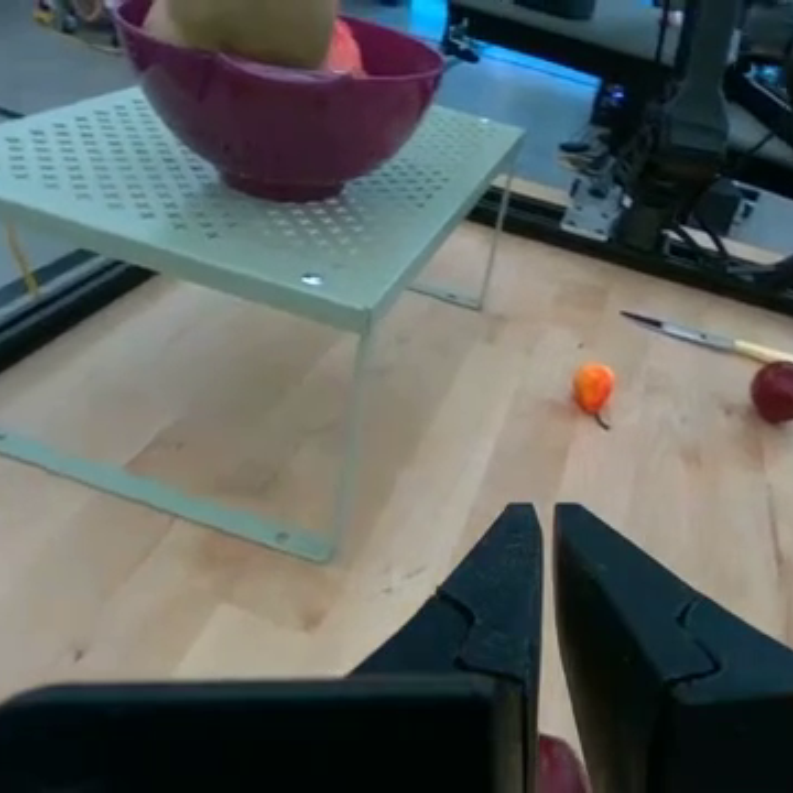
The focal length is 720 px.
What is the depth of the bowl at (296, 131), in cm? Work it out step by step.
Real span ≈ 12.1 cm
Opposite edges: (145, 94), (421, 118)
Apparent span = sqrt((421 - 145)^2 + (118 - 94)^2) = 277 px
Distance from the camera = focal length * real span / apparent span = 720 * 12.1 / 277 = 31.5 cm
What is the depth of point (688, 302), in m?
0.71
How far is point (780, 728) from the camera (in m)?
0.04
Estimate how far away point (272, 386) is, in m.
0.48
